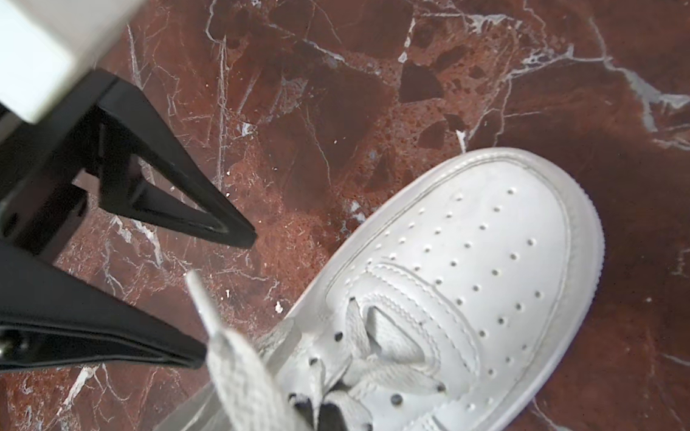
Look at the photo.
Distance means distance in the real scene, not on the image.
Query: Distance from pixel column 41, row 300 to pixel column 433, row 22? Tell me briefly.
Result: Just about 23.0 centimeters.
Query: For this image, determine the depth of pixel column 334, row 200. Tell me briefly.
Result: I'd estimate 24.7 centimeters.
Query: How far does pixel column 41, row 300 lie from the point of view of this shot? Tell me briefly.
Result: Looks like 11.4 centimeters.
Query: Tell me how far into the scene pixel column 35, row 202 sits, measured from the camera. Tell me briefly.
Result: 13.2 centimeters or so.
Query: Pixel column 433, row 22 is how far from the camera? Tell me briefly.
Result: Estimated at 24.2 centimeters.
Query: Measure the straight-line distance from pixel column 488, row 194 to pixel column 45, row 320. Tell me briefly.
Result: It comes to 14.9 centimeters.
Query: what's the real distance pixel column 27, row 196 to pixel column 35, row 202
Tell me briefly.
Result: Looks like 0.7 centimeters.
